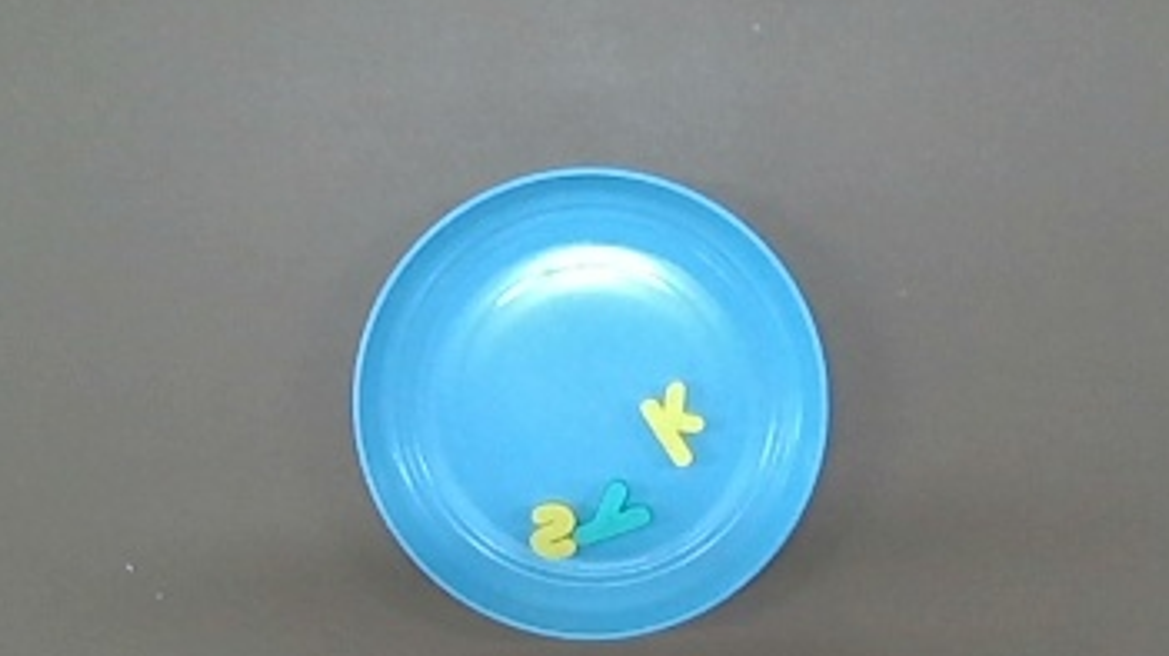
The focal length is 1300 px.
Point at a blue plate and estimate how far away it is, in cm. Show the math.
Position in the image: (534, 328)
Edges: (423, 235), (760, 572)
Apparent size = √((760 − 423)² + (572 − 235)²) = 477 px
Real size ≈ 19.8 cm
Depth = focal length × real size ÷ apparent size = 1300 × 19.8 ÷ 477 = 54.0 cm
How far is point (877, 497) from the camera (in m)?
0.566
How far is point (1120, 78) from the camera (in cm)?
55.4
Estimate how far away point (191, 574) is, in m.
0.567
